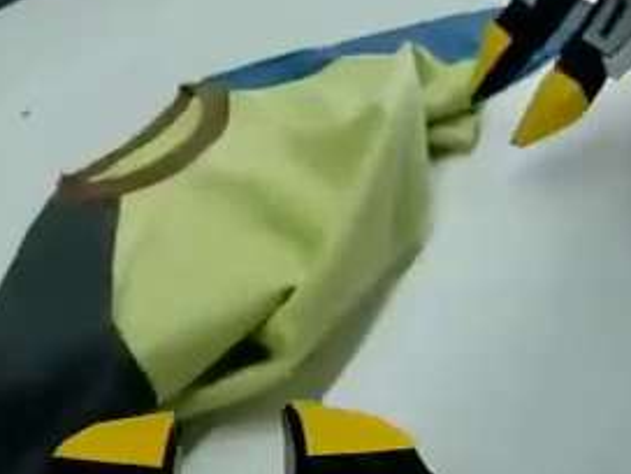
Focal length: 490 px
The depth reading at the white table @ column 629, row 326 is 0.18 meters.
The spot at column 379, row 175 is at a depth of 0.20 meters.
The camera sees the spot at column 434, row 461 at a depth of 0.15 meters.
